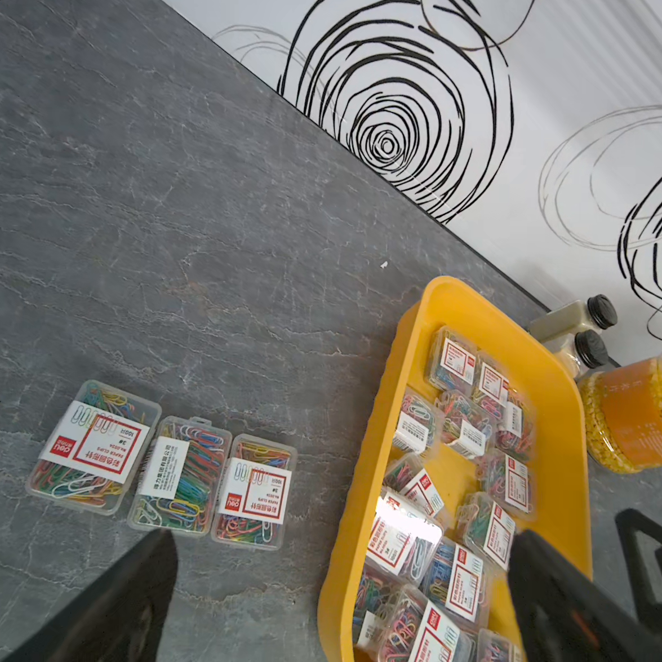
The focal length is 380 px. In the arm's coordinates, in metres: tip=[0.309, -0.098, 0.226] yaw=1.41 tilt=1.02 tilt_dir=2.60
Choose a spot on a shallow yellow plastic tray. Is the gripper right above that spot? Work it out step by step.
Shallow yellow plastic tray: pixel (450, 303)
Going straight down, the gripper lands at: (189, 529)
Error right in the image ≈ 0.240 m
Error up in the image ≈ 0.210 m
Image right, in the arm's axes = (cos(yaw), sin(yaw)) = (cos(1.41), sin(1.41)) = (0.160, 0.987)
Image up, in the arm's axes = (-sin(yaw), cos(yaw)) = (-0.987, 0.160)
Move = error right × image right + error up × image up = 0.240 × (0.160, 0.987) + 0.210 × (-0.987, 0.160) = (-0.169, 0.270) m
New position = tip + move = (0.309, -0.098) + (-0.169, 0.270) = (0.140, 0.172) m
Length of the move = √((-0.169)² + 0.270²) = 0.319 m
Lined up (within 0.02 m)? 0.319 ≥ 0.02, so no
